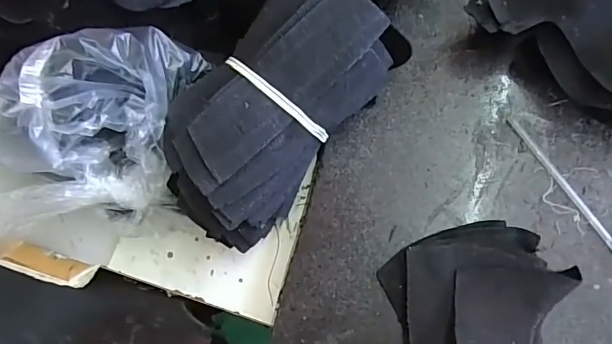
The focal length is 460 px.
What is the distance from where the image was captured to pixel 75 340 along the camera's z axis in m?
0.355

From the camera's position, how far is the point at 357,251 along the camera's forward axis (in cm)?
28.8

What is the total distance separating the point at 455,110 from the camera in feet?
0.970

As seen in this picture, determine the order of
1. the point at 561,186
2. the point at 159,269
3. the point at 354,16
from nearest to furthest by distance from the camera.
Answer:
the point at 354,16, the point at 561,186, the point at 159,269

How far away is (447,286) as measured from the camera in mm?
265

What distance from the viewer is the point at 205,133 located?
24.4cm

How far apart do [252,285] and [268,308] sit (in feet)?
0.061

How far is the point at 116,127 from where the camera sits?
0.250 metres

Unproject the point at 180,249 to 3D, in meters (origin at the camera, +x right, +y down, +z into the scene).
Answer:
(-0.085, 0.053, 0.318)

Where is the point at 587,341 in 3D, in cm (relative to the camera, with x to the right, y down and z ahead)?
(16.6, 10.0, 26.2)

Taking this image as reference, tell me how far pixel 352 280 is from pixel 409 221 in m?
0.051

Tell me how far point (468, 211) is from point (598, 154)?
0.290ft

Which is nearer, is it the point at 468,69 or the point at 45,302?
the point at 468,69

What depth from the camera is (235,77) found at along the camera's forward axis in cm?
24.9

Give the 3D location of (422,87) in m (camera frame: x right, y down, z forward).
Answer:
(0.077, -0.056, 0.302)

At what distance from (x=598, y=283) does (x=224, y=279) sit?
0.766ft

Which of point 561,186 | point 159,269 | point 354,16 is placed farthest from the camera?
point 159,269

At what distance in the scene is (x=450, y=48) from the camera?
11.92 inches

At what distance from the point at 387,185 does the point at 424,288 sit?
0.067m

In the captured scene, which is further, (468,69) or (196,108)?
(468,69)

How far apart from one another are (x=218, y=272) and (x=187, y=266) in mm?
23

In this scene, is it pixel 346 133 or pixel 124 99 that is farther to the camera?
pixel 346 133

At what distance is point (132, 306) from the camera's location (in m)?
0.334
